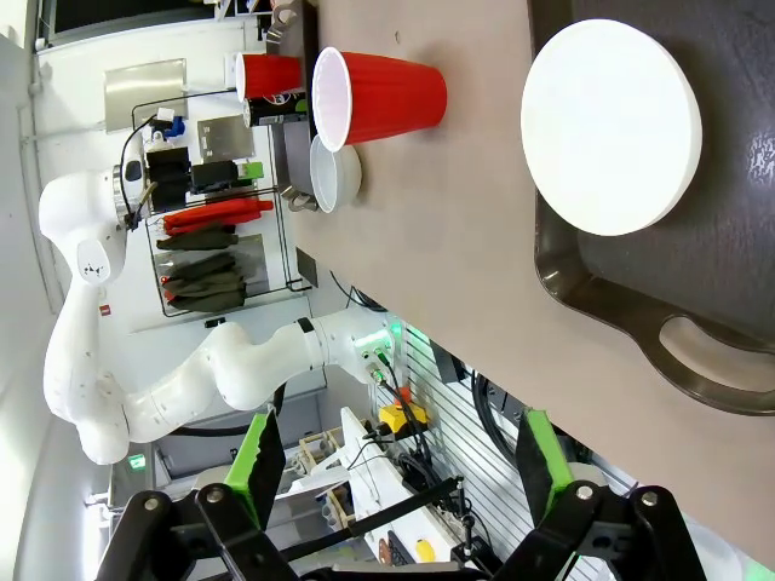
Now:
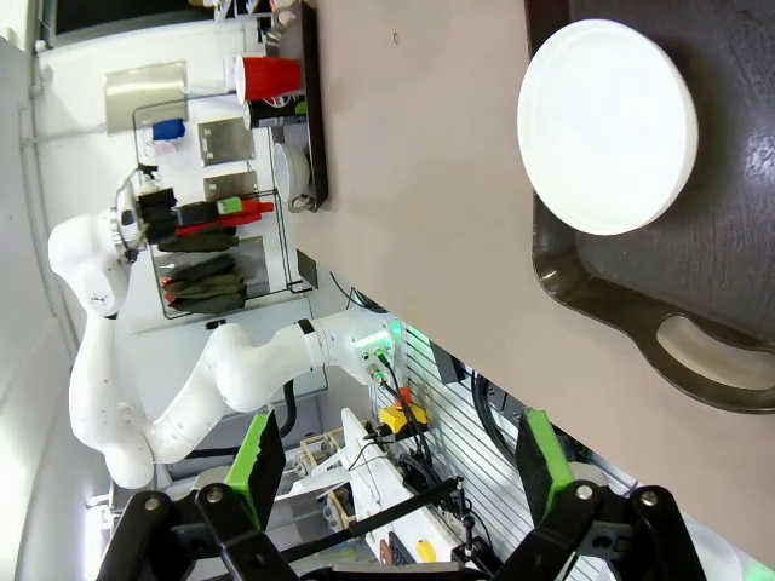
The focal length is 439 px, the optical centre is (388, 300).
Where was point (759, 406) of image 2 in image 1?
[761, 408]
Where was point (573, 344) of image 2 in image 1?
[574, 344]
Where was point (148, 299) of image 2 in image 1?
[147, 296]
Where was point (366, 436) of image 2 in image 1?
[365, 435]
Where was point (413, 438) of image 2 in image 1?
[413, 438]
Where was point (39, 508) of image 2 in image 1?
[38, 507]
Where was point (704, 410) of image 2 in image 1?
[705, 412]
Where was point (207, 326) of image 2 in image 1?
[206, 324]
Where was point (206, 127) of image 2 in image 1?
[205, 125]
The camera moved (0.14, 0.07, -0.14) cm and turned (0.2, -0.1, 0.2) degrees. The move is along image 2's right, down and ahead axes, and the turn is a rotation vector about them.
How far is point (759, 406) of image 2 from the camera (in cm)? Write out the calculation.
Match in image 1: (761, 408)
Lens distortion: too large to triangulate
Depth ≈ 15.9 cm
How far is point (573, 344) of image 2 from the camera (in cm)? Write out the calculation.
Match in image 1: (574, 344)
Lens distortion: too large to triangulate
Depth ≈ 32.2 cm
